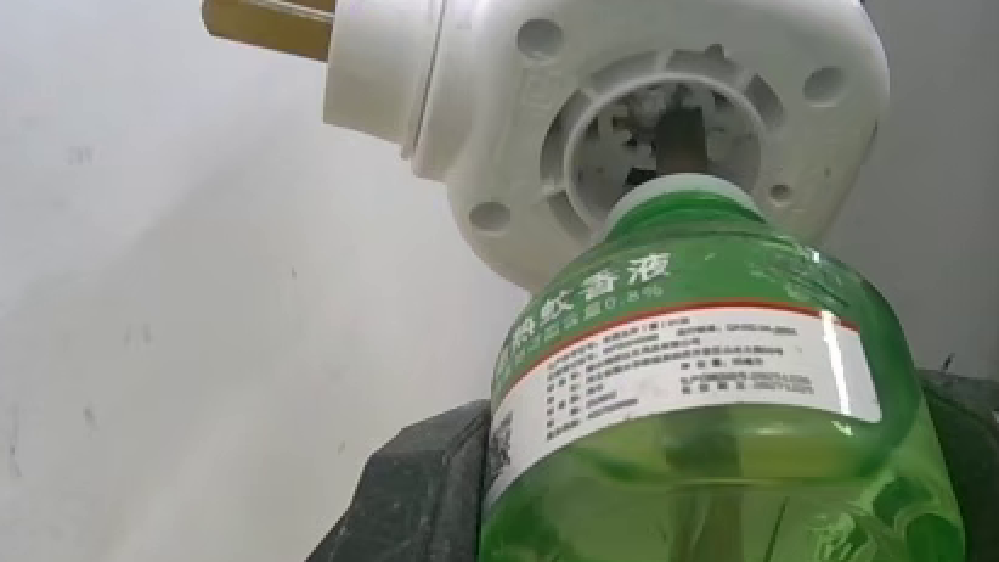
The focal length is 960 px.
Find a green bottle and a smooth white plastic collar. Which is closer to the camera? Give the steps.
Green bottle: pixel (720, 516), depth ≈ 7.5 cm
Smooth white plastic collar: pixel (684, 183), depth ≈ 10.1 cm
Depths: 7.5 < 10.1
Closer: green bottle
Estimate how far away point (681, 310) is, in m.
0.08
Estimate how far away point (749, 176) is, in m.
0.13
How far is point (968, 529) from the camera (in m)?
0.08
